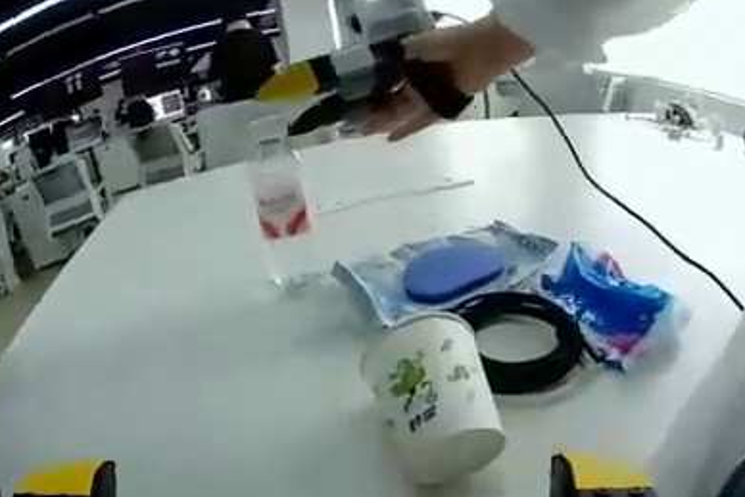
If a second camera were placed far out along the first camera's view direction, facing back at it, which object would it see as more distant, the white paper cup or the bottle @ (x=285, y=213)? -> The white paper cup
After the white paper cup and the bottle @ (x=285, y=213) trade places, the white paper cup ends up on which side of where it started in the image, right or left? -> Left
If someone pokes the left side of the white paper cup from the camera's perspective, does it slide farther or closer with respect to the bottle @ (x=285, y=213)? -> Farther
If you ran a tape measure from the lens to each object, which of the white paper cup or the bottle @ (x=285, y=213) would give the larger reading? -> The bottle
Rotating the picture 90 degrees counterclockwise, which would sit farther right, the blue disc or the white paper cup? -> The white paper cup
